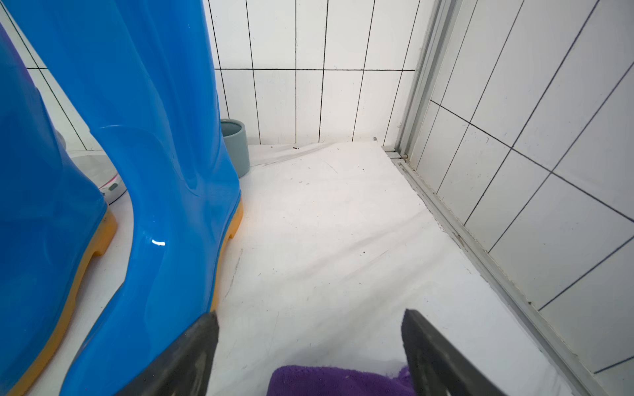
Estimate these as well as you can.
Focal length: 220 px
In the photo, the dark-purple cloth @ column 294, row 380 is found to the left of the gripper.
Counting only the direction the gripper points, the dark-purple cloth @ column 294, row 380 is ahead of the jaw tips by 2.3 cm.
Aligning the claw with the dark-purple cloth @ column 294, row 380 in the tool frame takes 1.1 cm to the left and 8.8 cm down.
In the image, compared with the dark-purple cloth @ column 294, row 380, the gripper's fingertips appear higher.
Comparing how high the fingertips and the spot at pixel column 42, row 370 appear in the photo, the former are higher.
